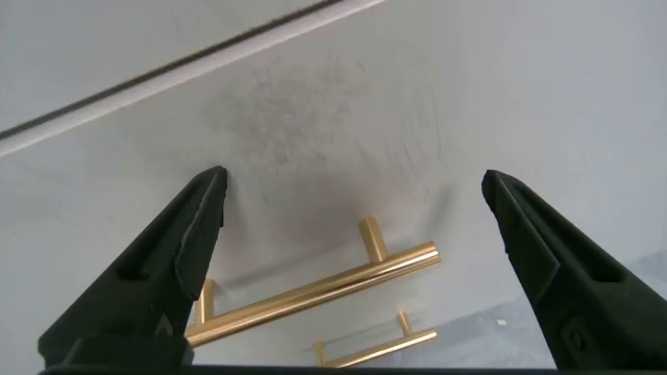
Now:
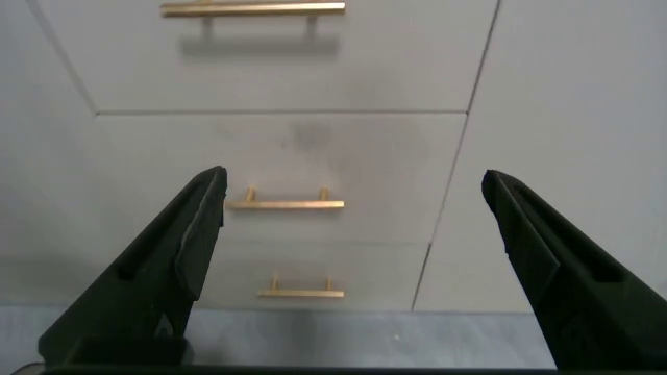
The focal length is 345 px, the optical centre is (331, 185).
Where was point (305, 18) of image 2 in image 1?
out of view
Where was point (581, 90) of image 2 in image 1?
out of view
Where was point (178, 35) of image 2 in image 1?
out of view
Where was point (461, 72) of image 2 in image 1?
out of view
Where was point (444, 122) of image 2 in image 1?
out of view
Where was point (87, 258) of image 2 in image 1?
out of view
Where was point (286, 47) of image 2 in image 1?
out of view
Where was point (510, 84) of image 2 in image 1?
out of view
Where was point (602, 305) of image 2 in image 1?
on the gripper
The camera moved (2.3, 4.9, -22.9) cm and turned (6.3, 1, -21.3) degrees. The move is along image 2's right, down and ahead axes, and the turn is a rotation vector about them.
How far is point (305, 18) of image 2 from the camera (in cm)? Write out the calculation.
Same point in image 1: out of view, so can't triangulate
Depth by eye ≈ 30.0 cm
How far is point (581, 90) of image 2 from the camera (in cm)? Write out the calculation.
Same point in image 1: out of view, so can't triangulate
Depth by eye ≈ 35.7 cm
